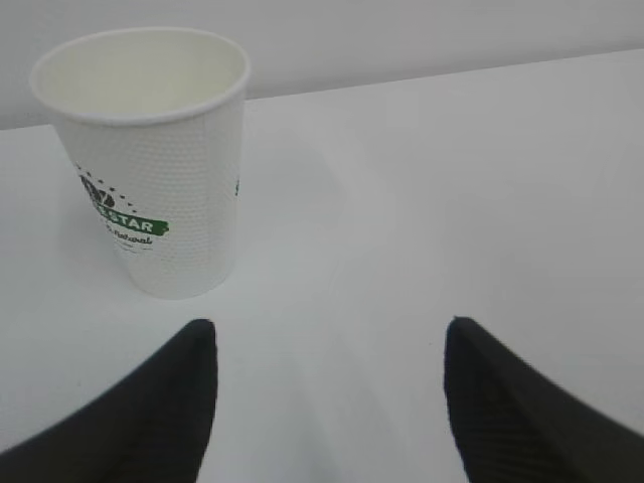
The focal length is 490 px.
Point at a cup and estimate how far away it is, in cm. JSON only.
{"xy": [152, 161], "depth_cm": 19.3}
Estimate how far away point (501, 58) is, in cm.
52.9
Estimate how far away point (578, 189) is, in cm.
35.7
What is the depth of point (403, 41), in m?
0.475
